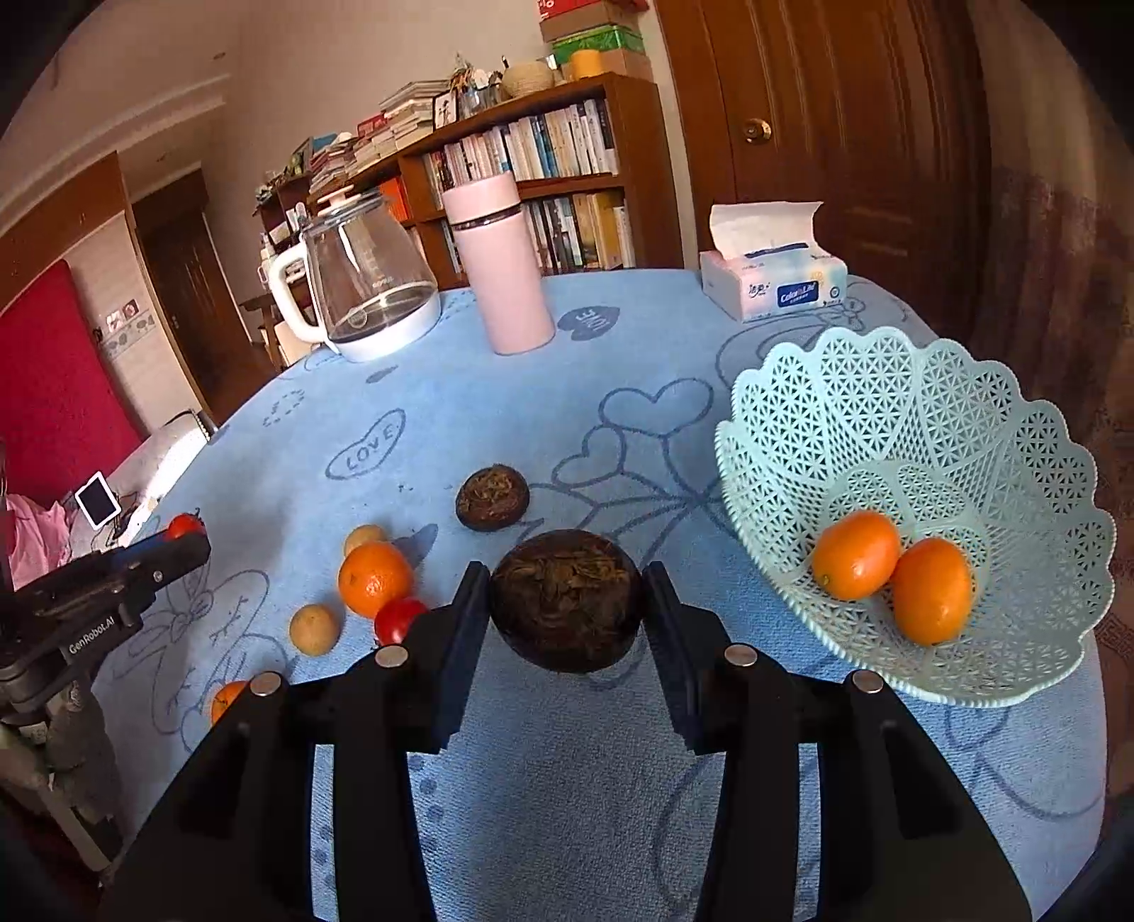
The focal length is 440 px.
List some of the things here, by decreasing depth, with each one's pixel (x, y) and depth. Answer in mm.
wooden bookshelf: [273, 213], 1979 mm
wooden bookshelf: [645, 180], 873 mm
glass electric kettle: [374, 293], 437 mm
tissue pack: [767, 257], 334 mm
pink thermos bottle: [492, 240], 322 mm
orange oval fruit: [372, 576], 186 mm
red cherry tomato: [392, 624], 171 mm
orange oval fruit: [857, 554], 137 mm

